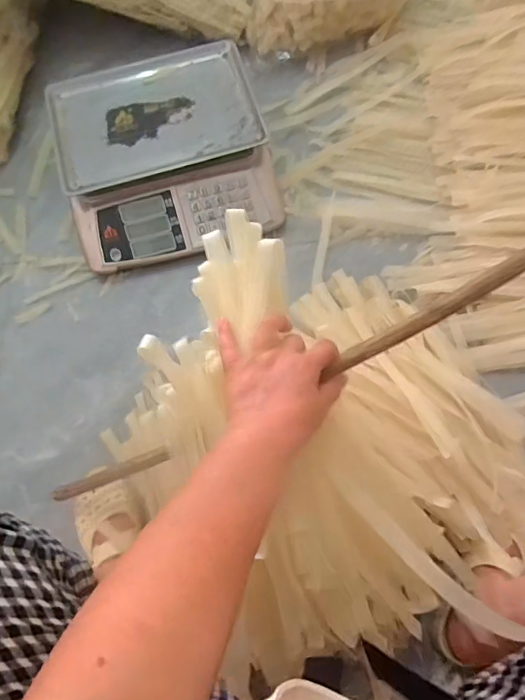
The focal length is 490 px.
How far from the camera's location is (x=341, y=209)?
85.2 centimetres

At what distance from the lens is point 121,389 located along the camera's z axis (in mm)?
791

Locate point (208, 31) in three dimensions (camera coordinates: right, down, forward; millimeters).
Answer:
(-109, -638, 977)

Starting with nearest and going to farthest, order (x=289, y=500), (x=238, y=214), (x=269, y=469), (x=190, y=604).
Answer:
1. (x=190, y=604)
2. (x=269, y=469)
3. (x=289, y=500)
4. (x=238, y=214)

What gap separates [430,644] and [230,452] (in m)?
0.47

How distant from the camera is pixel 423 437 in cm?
61.3

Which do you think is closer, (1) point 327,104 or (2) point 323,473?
(2) point 323,473

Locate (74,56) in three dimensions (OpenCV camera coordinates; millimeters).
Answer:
(-399, -624, 1037)

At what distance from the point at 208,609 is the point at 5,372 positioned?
2.046 ft

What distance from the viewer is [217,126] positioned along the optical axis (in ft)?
2.65

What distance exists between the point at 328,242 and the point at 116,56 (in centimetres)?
65.7

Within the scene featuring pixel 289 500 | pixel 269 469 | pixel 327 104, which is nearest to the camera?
pixel 269 469

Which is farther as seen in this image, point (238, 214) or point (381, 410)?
point (381, 410)

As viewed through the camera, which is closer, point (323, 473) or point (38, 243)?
point (323, 473)

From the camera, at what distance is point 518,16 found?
908mm

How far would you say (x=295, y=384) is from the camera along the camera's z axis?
16.09 inches

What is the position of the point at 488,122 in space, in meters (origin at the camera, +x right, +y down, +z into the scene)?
(0.395, -0.398, 0.852)

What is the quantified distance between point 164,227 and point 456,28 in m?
0.71

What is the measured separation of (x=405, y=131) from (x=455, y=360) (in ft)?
1.55

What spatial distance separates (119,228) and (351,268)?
1.295 ft

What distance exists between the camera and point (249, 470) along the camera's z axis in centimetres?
35.1

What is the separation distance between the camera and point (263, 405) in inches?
15.41

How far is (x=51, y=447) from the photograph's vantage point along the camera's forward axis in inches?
29.06
